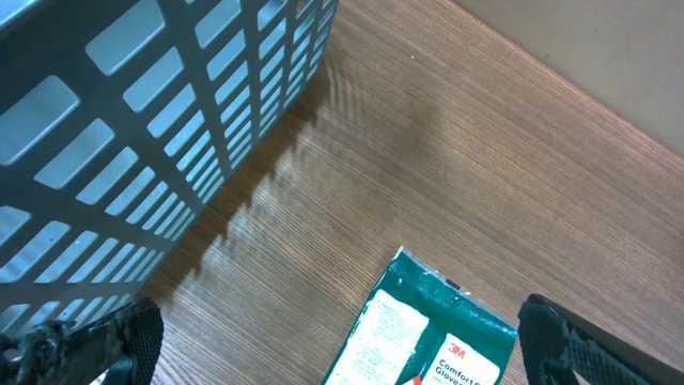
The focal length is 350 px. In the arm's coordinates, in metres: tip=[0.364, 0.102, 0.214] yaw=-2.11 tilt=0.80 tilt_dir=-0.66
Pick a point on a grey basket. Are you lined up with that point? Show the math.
Grey basket: at (151, 85)
Where the gripper would land if lowered vertically: (308, 313)
Error right in the picture ≈ -0.070 m
Error up in the picture ≈ 0.080 m
Picture right, in the arm's axes = (cos(yaw), sin(yaw)) = (cos(-2.11), sin(-2.11)) = (-0.513, -0.858)
Picture up, in the arm's axes = (-sin(yaw), cos(yaw)) = (0.858, -0.513)
Move = error right * picture right + error up * picture up = -0.070 * (-0.513, -0.858) + 0.080 * (0.858, -0.513) = (0.105, 0.019) m
New position = tip + move = (0.364, 0.102) + (0.105, 0.019) = (0.469, 0.121) m
Distance to move = sqrt(0.105^2 + 0.019^2) = 0.107 m
Lined up (within 0.02 m)? 0.107 >= 0.02, so no
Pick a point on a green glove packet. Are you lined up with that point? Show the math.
Green glove packet: at (425, 338)
Where the gripper would land if lowered vertically: (308, 313)
Error right in the picture ≈ 0.102 m
Error up in the picture ≈ -0.018 m
Picture right, in the arm's axes = (cos(yaw), sin(yaw)) = (cos(-2.11), sin(-2.11)) = (-0.513, -0.858)
Picture up, in the arm's axes = (-sin(yaw), cos(yaw)) = (0.858, -0.513)
Move = error right * picture right + error up * picture up = 0.102 * (-0.513, -0.858) + (-0.018) * (0.858, -0.513) = (-0.068, -0.078) m
New position = tip + move = (0.364, 0.102) + (-0.068, -0.078) = (0.296, 0.024) m
Distance to move = sqrt((-0.068)^2 + (-0.078)^2) = 0.103 m
Lined up (within 0.02 m)? 0.103 >= 0.02, so no
